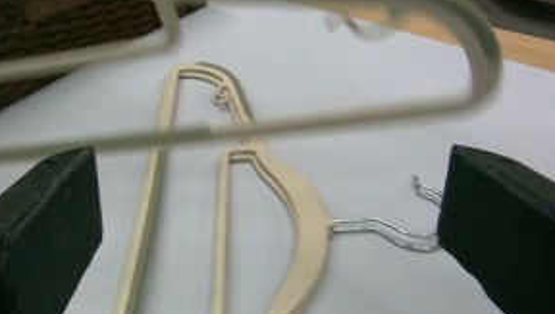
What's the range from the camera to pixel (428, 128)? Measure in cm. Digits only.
34.6

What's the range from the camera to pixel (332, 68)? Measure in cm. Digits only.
41.3

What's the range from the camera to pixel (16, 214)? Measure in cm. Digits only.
6.3

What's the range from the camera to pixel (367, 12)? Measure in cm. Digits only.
52.7

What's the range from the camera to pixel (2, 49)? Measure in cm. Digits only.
36.0

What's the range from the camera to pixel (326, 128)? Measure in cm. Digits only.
33.5

